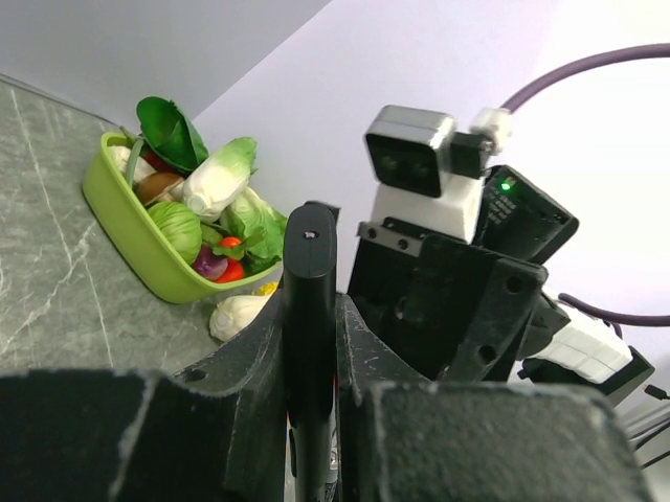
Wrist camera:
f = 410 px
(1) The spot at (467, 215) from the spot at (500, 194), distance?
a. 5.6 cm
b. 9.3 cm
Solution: a. 5.6 cm
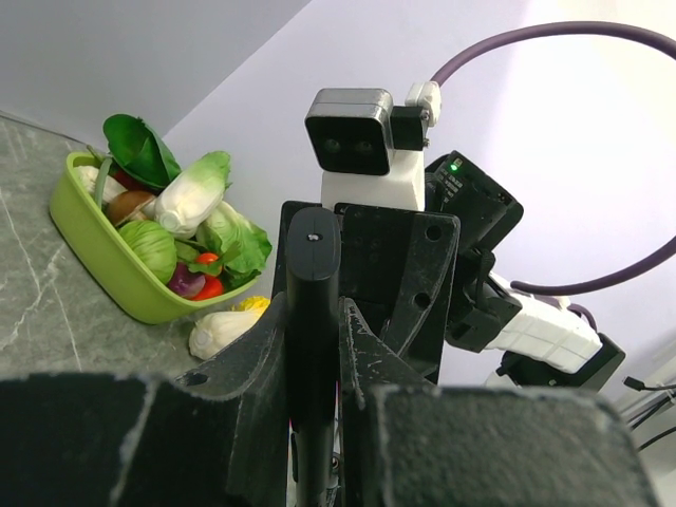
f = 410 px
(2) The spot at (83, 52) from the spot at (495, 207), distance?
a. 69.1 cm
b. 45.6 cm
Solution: a. 69.1 cm
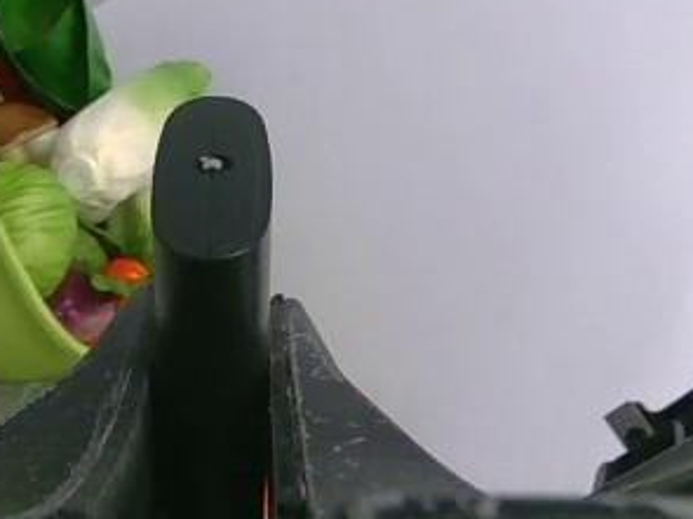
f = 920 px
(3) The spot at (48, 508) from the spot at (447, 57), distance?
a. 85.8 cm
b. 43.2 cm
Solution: a. 85.8 cm
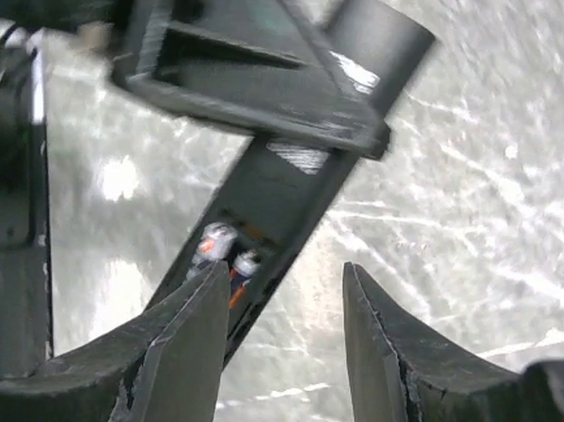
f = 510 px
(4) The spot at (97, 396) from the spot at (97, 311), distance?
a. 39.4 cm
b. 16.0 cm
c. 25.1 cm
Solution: a. 39.4 cm
